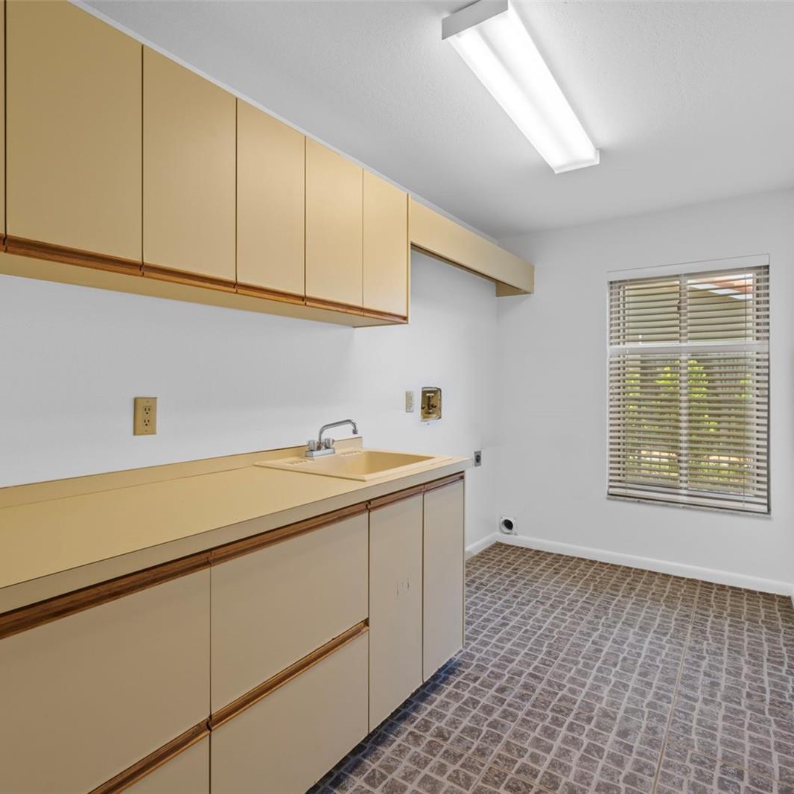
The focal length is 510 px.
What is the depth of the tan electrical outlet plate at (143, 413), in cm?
181.1
